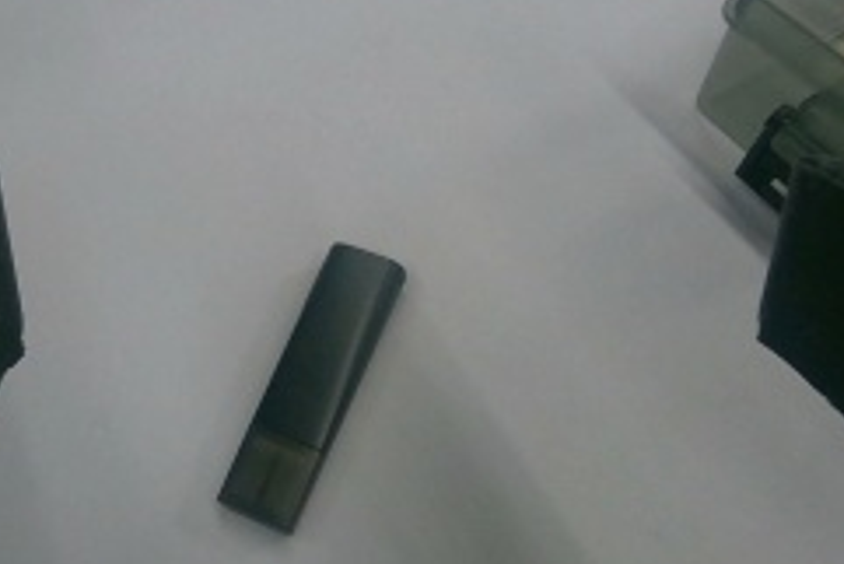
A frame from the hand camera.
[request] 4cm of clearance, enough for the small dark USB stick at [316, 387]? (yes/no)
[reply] Yes.
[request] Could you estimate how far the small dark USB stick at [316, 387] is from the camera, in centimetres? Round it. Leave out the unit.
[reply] 16
